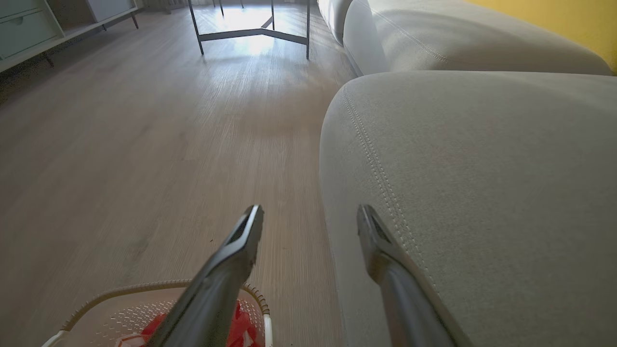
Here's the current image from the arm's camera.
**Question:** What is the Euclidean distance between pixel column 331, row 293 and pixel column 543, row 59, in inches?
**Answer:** 29.6 inches

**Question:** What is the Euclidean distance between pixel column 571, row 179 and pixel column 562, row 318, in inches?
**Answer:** 6.0 inches

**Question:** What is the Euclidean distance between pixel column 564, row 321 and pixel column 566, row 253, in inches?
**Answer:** 2.2 inches

